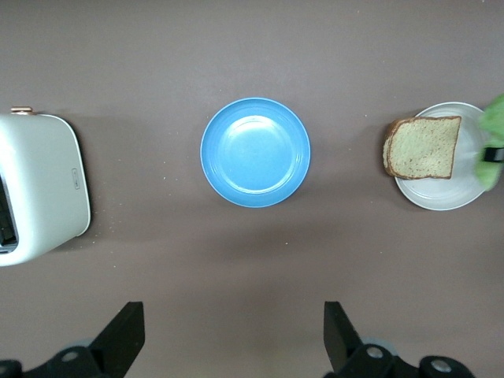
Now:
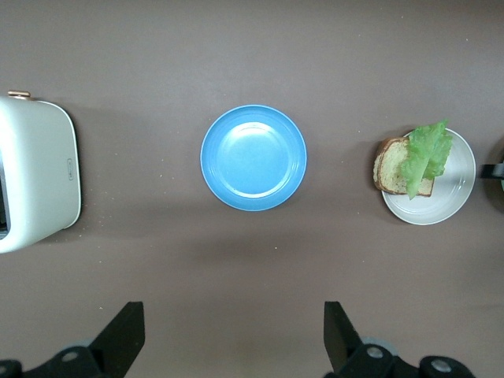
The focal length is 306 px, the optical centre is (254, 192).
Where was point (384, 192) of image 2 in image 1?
[397, 178]
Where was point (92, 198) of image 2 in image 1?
[101, 205]
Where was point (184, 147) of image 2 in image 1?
[185, 148]
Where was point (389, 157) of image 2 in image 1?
[399, 140]
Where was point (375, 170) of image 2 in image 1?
[384, 155]
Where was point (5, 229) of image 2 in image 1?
[15, 242]
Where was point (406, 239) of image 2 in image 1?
[426, 226]
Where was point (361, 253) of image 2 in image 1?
[378, 244]
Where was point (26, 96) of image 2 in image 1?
[28, 111]
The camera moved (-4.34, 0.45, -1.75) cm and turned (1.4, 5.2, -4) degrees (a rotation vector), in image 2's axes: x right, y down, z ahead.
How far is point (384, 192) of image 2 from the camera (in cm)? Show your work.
In image 1: (397, 178)
Lens distortion: small
Corrected for the turn = (397, 178) rotated by (-1.4, -5.2, 4) degrees = (365, 195)
Shift in x = 365 - 384 = -19 px
Pixels from centre = 365 - 254 = 111 px
Depth = (focal length * move right - pixels from centre * move ahead) / shift = (306 * (-4.34) - 111 * (-1.75)) / (-19) = (-1328.04 - (-194.25)) / (-19) = -1133.79 / (-19) = 59.7 cm
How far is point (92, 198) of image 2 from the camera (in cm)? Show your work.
In image 1: (101, 205)
Lens distortion: small
Corrected for the turn = (101, 205) rotated by (-1.4, -5.2, 4) degrees = (64, 201)
Shift in x = 64 - 92 = -28 px
Pixels from centre = 64 - 254 = -190 px
Depth = (focal length * move right - pixels from centre * move ahead) / shift = (306 * (-4.34) - (-190) * (-1.75)) / (-28) = (-1328.04 - 332.5) / (-28) = -1660.54 / (-28) = 59.3 cm
